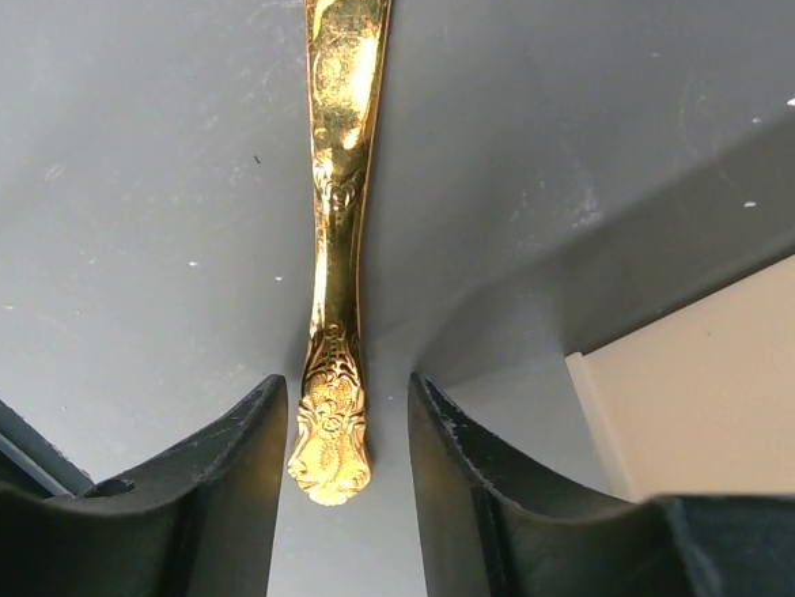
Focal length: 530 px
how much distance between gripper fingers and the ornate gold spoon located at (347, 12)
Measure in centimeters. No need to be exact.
9 cm

